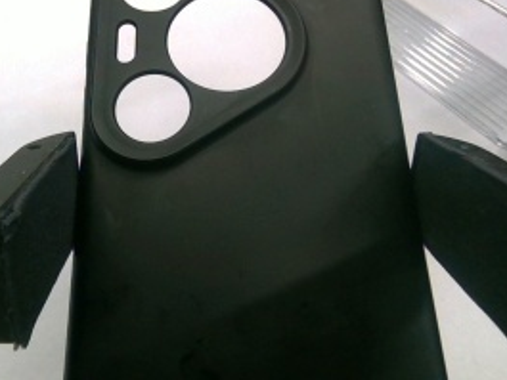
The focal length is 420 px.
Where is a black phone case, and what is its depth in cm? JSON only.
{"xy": [249, 266], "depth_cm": 7.7}
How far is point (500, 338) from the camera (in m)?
0.19
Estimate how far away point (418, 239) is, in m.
0.08
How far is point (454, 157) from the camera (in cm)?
7.7
